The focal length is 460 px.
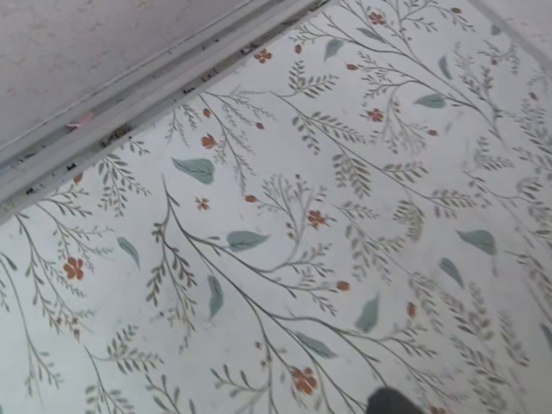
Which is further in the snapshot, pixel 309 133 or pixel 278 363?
pixel 309 133

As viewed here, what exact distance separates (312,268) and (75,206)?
171mm

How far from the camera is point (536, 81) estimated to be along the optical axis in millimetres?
492

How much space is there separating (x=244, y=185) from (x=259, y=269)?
6.0cm

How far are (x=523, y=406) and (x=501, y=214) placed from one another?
0.129 m

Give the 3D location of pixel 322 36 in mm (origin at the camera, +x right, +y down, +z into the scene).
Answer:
(39, -146, 426)

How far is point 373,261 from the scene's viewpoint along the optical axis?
363 mm

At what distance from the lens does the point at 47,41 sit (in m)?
0.276

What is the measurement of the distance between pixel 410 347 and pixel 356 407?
0.055 m

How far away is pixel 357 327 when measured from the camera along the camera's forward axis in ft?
1.119

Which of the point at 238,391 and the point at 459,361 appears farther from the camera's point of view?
the point at 459,361

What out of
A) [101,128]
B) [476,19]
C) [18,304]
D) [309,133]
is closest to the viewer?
[18,304]

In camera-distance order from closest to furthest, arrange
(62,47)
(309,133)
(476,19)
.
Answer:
(62,47)
(309,133)
(476,19)

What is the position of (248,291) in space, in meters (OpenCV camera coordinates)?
(-0.022, 0.053, 0.321)

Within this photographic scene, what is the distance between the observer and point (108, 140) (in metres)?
0.333

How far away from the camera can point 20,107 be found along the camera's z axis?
304mm

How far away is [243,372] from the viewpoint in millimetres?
302

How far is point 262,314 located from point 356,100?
193mm

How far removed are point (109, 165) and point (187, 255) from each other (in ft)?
0.272

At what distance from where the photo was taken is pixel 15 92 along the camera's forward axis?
288 millimetres

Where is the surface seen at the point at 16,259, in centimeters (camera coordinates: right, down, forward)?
(-16.6, 3.3, 26.8)

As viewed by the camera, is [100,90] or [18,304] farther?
[100,90]

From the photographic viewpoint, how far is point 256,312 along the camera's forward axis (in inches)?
12.54
